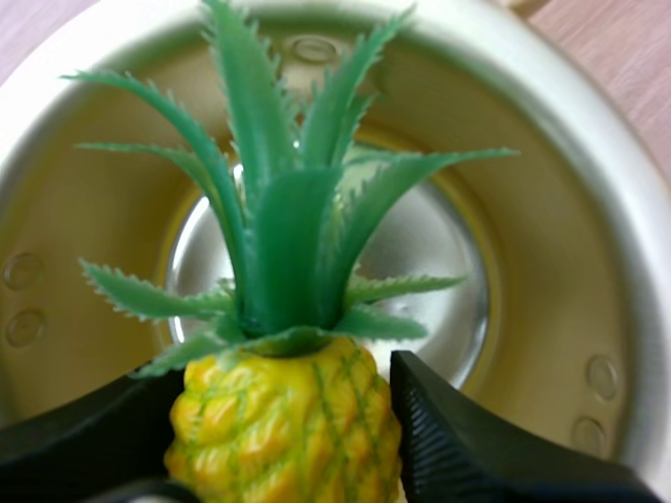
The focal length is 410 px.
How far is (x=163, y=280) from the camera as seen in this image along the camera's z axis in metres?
0.160

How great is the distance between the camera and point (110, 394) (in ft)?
0.267

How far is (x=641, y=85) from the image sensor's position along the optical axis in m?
0.136

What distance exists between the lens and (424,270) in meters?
0.151

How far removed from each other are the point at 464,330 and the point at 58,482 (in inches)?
5.01

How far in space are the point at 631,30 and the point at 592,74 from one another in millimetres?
17

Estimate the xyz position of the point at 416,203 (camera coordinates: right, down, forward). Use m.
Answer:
(0.029, -0.019, 0.149)

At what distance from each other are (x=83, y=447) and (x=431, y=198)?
123mm

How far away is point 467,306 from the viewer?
15.1cm

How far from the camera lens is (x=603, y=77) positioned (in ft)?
0.448

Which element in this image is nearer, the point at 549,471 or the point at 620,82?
the point at 549,471

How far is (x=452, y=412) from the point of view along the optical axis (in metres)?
0.076

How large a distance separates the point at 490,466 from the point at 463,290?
98mm

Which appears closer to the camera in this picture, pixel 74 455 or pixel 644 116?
pixel 74 455

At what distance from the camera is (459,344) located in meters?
0.153

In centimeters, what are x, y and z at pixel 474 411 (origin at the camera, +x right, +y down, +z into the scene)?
(2.6, 3.0, 7.7)

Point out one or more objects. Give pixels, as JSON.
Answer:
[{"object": "pineapple", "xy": [284, 429]}]
